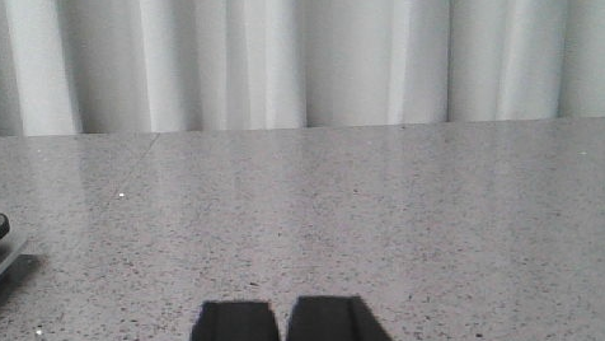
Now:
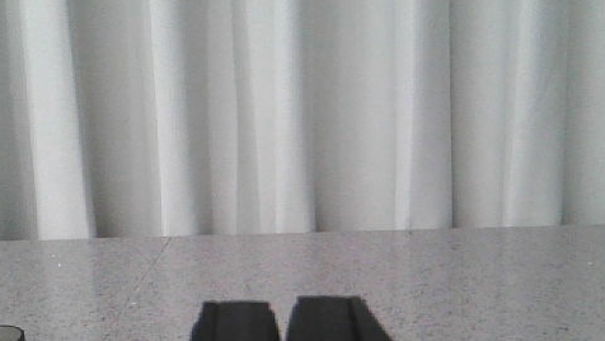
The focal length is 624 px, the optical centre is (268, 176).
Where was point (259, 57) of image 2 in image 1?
out of view
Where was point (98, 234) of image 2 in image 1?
[85, 130]
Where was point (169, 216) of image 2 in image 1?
[157, 113]
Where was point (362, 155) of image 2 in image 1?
[356, 47]
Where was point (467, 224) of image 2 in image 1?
[461, 117]
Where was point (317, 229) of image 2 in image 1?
[308, 124]
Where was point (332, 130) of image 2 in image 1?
[325, 20]
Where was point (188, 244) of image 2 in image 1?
[177, 140]
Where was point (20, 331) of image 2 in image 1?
[4, 217]
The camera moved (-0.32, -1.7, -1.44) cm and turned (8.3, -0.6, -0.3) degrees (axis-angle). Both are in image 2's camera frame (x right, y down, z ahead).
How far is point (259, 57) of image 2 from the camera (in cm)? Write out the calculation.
In image 1: out of view, so can't triangulate
Estimated depth: about 71.9 cm
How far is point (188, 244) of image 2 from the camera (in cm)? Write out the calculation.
In image 1: (177, 140)
Lens distortion: small
Corrected for the turn = (177, 140) rotated by (-8.3, 0.6, 0.3) degrees = (183, 230)
Disparity in y = 230 - 244 = -14 px
Pixels from centre = 230 - 176 = 54 px
Depth = (focal length * move down - pixels from centre * move ahead) / disparity = (624 * (-1.7) - 54 * (-1.44)) / (-14) = (-1060.8 - (-77.76)) / (-14) = -983.04 / (-14) = 70.2 cm
